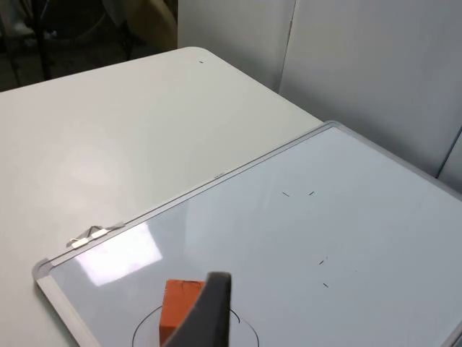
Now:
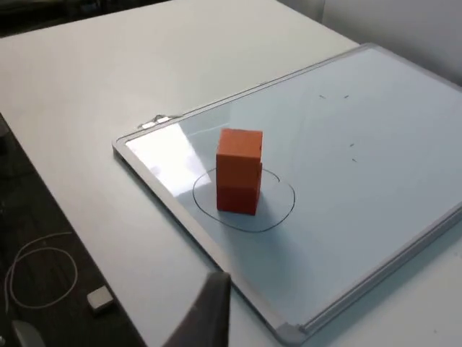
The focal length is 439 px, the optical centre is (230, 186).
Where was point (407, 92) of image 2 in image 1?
[375, 185]
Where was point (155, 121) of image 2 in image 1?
[89, 236]
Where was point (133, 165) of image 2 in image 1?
[57, 306]
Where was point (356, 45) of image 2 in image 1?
[319, 124]
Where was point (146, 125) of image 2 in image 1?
[78, 242]
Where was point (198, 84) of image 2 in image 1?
[144, 179]
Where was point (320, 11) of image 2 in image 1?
[278, 79]
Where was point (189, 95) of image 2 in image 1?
[133, 193]
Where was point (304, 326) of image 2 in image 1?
out of view
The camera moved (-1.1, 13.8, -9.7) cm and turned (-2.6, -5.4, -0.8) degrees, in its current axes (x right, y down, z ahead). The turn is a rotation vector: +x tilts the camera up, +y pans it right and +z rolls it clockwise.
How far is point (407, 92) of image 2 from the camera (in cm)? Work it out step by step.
In image 1: (375, 185)
Lens distortion: small
With the camera's turn undone = (375, 185) rotated by (2.6, 5.4, 0.8) degrees = (423, 167)
Parallax in y = 167 - 92 = 75 px
Pixels from centre = 167 - 186 = -19 px
Depth = (focal length * move down - pixels from centre * move ahead) / parallax = (439 * 13.8 - (-19) * (-9.7)) / 75 = (6058.2 - 184.3) / 75 = 5873.9 / 75 = 78.3 cm
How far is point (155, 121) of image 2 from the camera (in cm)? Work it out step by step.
In image 1: (89, 236)
Lens distortion: small
With the camera's turn undone = (89, 236) rotated by (2.6, 5.4, 0.8) degrees = (133, 213)
Parallax in y = 213 - 121 = 92 px
Pixels from centre = 213 - 186 = 27 px
Depth = (focal length * move down - pixels from centre * move ahead) / parallax = (439 * 13.8 - 27 * (-9.7)) / 92 = (6058.2 - (-261.9)) / 92 = 6320.1 / 92 = 68.7 cm
